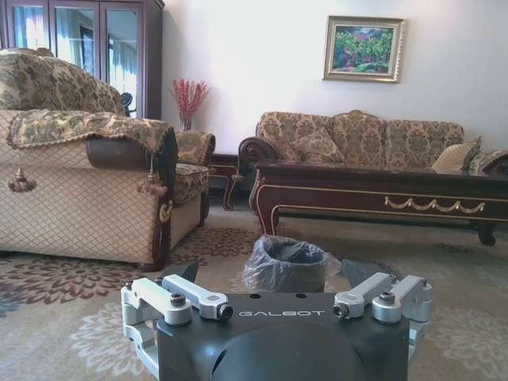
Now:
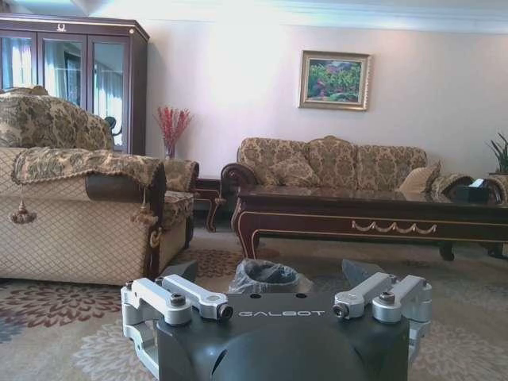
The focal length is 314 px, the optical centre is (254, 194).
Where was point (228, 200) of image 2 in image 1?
[246, 177]
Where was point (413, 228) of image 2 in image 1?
[457, 206]
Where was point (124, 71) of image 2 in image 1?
[137, 40]
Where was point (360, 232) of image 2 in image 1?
[394, 210]
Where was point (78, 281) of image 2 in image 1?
[84, 256]
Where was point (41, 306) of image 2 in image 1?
[44, 282]
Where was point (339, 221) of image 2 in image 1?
[369, 197]
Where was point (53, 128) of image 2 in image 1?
[56, 92]
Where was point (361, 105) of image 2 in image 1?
[391, 76]
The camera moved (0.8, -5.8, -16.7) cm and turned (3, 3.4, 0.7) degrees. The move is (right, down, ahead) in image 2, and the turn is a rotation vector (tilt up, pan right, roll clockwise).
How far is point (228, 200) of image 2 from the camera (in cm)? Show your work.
Same point in image 1: (246, 177)
Lens distortion: small
Without the rotation = (246, 177) rotated by (-3, -3.4, -0.7) degrees = (227, 194)
Disparity in y = 194 - 200 = -6 px, too small to triangulate
Depth: about 316.2 cm
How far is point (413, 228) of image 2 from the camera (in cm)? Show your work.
Same point in image 1: (457, 206)
Lens distortion: small
Without the rotation = (457, 206) rotated by (-3, -3.4, -0.7) degrees = (432, 220)
Disparity in x = 432 - 413 = 19 px
Pixels from centre = 432 - 254 = 178 px
Depth = (focal length * move right - pixels from centre * move ahead) / disparity = (314 * 0.8 - 178 * (-16.7)) / 19 = (251.2 - (-2972.6)) / 19 = 3223.8 / 19 = 169.7 cm
